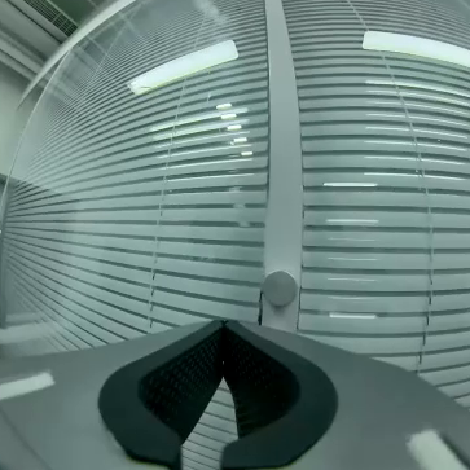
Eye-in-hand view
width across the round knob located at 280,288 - 3.1 cm.
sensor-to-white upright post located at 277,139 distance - 19.4 cm.
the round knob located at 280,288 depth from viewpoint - 16.5 cm.
